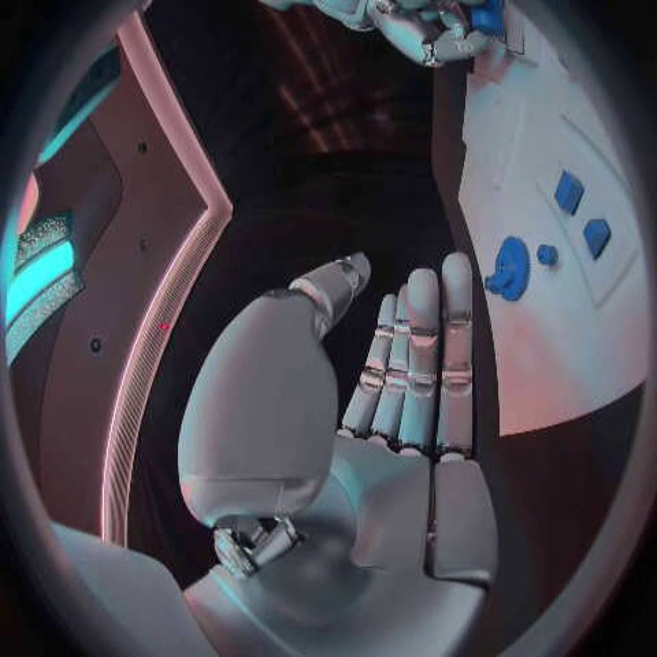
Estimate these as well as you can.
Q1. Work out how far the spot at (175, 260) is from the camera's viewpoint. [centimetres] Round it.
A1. about 97 cm

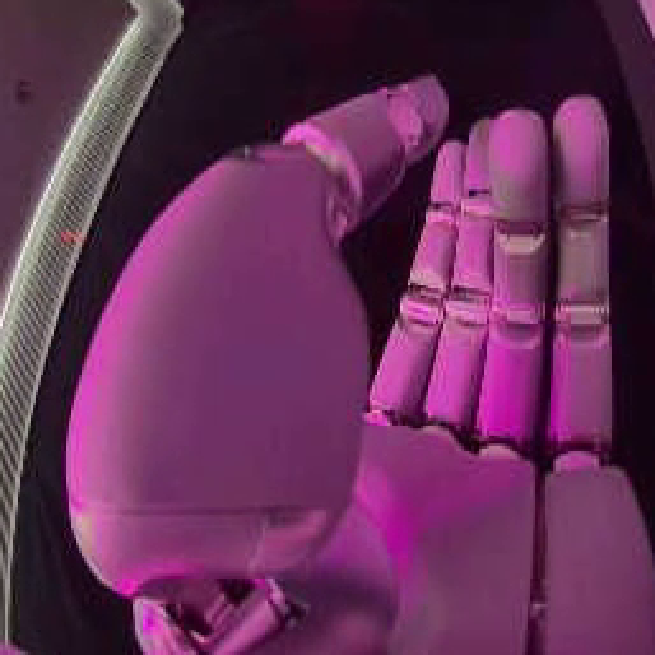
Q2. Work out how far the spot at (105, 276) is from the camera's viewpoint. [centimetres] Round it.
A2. about 97 cm

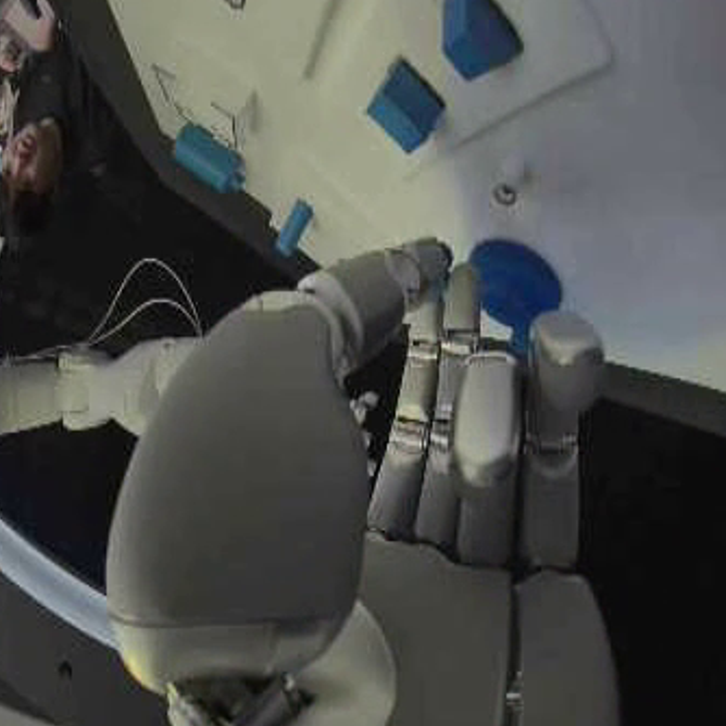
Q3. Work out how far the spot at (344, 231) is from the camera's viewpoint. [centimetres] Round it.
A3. about 25 cm

